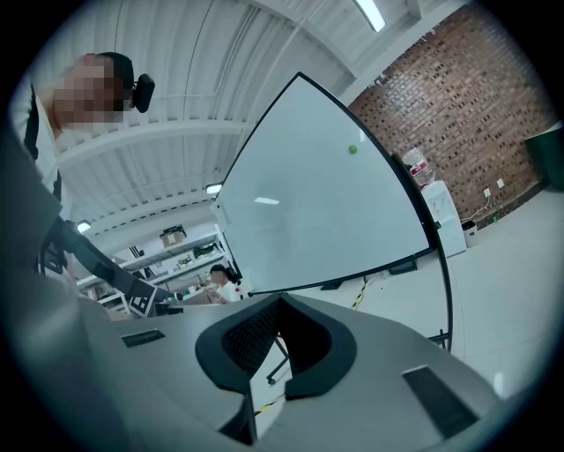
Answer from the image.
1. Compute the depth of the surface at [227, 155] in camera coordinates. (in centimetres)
roughly 243.0 cm
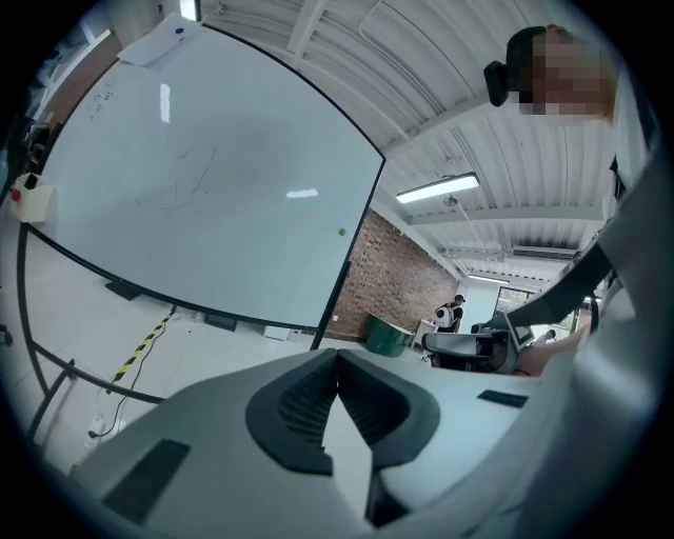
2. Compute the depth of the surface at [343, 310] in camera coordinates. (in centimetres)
roughly 316.8 cm
